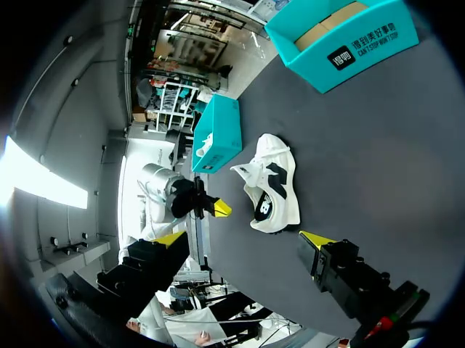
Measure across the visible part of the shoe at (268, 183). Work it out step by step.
Actual size ≈ 13.6 cm
Opposite edges: (245, 192), (293, 175)
Apparent size = sqrt((293 - 245)^2 + (192 - 175)^2) = 51 px
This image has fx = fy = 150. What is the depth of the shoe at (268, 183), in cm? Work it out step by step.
Distance from the camera = focal length * actual size / apparent size = 150 * 13.6 / 51 = 40.0 cm
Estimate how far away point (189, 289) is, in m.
1.848
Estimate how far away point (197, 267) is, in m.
2.205
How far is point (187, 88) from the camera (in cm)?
292.5
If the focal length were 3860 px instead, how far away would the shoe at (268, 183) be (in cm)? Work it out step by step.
Distance from the camera = focal length * actual size / apparent size = 3860 * 13.6 / 51 = 1029.3 cm
